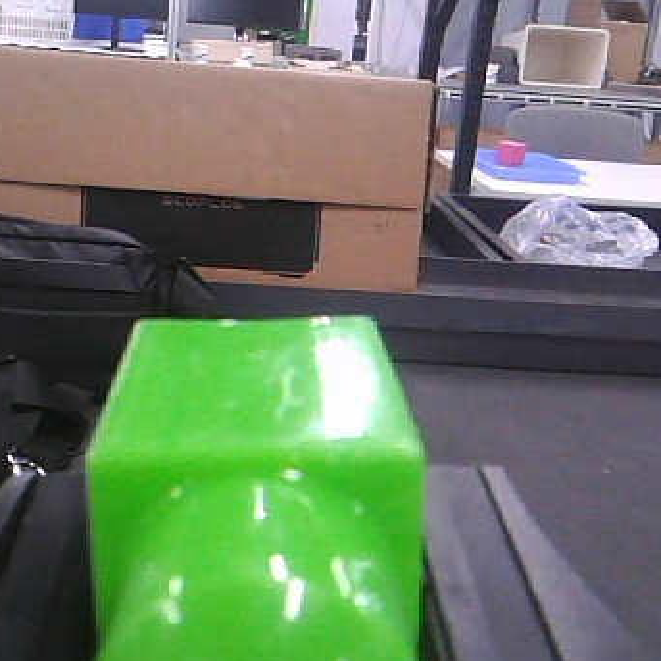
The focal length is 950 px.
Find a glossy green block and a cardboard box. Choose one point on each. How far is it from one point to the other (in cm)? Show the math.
Glossy green block: at (256, 458), depth ~ 8.3 cm
Cardboard box: at (283, 177), depth ~ 93.0 cm
Difference in the image plane ~ 10.7 cm
Depth difference = 93.0 - 8.3 = 84.7 cm
Distance = sqrt(difference in the image plane**2 + depth difference**2) = sqrt(10.7**2 + 84.7**2) = 85.4 cm
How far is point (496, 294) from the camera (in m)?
1.161
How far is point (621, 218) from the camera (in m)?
1.737
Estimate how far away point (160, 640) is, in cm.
7.5
